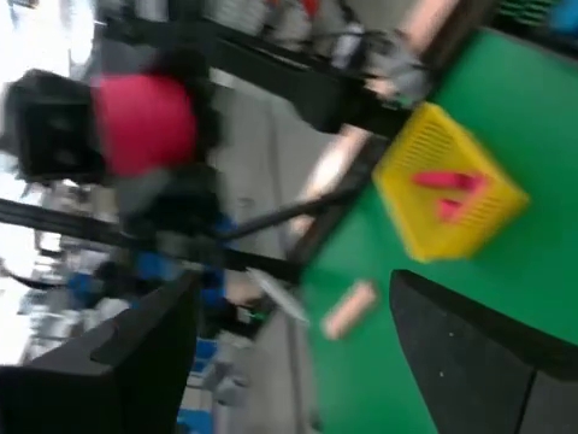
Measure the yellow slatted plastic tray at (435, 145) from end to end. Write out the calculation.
True size: about 16.0 cm
Opposite edges: (393, 143), (484, 242)
Size in the image = sqrt((484 - 393)^2 + (242 - 143)^2) = 134 px
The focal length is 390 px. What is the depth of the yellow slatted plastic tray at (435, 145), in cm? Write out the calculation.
Depth = focal length * true size / size in the image = 390 * 16.0 / 134 = 46.6 cm
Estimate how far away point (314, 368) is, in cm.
65.8
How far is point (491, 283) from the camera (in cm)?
38.2
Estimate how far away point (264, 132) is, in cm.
381.8
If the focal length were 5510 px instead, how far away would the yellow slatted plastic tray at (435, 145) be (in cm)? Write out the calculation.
Depth = focal length * true size / size in the image = 5510 * 16.0 / 134 = 657.9 cm
